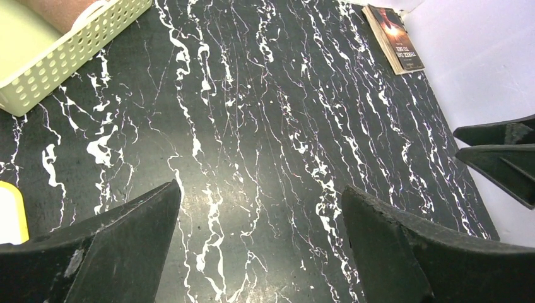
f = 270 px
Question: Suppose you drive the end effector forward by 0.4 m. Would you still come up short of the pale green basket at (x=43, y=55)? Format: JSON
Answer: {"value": false}

